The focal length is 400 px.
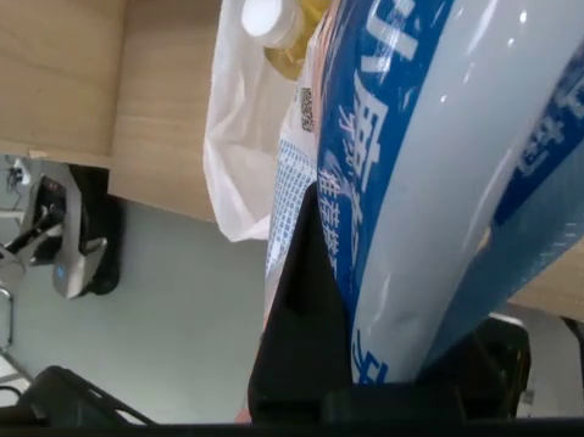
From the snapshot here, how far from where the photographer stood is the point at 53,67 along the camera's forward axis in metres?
0.61

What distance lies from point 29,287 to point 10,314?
313 millimetres

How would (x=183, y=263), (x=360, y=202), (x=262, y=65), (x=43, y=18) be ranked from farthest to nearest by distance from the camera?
1. (x=183, y=263)
2. (x=43, y=18)
3. (x=262, y=65)
4. (x=360, y=202)

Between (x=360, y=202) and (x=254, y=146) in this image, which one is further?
(x=254, y=146)

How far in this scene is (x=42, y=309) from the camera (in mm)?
2364

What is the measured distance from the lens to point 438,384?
6.2 cm

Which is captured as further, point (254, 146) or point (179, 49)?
point (179, 49)

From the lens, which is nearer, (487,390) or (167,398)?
(487,390)

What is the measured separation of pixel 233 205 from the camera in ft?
1.27

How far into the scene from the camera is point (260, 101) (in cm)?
39.6

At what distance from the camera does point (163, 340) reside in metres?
1.70

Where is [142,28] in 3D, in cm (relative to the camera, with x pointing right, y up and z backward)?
(-25.1, 32.1, -67.9)

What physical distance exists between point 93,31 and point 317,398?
0.73 metres

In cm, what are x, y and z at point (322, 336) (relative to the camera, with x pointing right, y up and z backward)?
(0.6, -2.1, -7.2)

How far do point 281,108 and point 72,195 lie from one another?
1.58m

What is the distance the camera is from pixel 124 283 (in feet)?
6.21

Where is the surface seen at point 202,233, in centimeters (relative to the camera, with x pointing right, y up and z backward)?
(-34.7, -5.7, -160.0)

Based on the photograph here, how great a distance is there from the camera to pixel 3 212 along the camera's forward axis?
94.25 inches

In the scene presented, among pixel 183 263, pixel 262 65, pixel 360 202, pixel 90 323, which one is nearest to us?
pixel 360 202

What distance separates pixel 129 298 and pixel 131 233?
0.30 metres

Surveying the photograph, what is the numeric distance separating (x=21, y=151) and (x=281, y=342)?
684 millimetres

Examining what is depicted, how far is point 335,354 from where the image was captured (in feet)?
0.23

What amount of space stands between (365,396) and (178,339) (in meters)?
1.72
